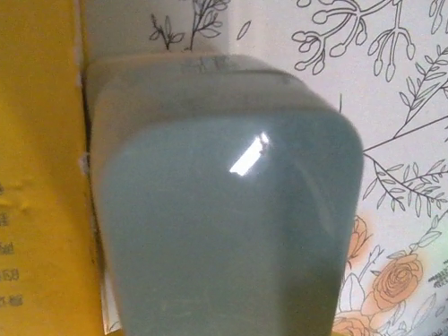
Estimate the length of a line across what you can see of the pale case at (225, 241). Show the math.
Real span ≈ 3.6 cm
Endpoints: (103, 241), (348, 241)
Span in pixels = 348 - 103 = 245 px
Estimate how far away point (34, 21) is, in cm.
6.5
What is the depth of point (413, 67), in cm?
11.5
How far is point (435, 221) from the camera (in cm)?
14.5
